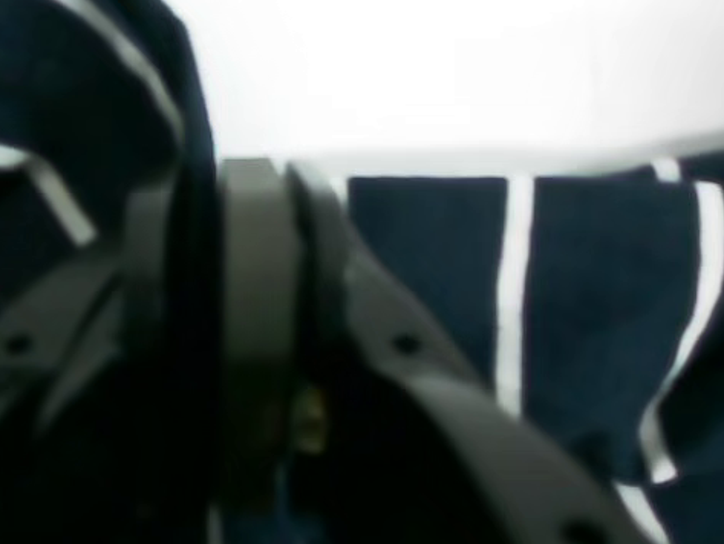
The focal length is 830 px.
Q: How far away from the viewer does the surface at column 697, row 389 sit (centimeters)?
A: Approximately 13.4 cm
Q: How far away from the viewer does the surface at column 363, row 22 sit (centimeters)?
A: Approximately 13.5 cm
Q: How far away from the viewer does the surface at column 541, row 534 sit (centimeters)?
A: Approximately 6.6 cm
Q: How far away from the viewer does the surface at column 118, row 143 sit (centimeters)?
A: Approximately 11.7 cm
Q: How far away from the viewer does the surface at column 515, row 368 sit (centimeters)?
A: Approximately 12.6 cm
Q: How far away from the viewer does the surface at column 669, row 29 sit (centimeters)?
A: Approximately 14.0 cm
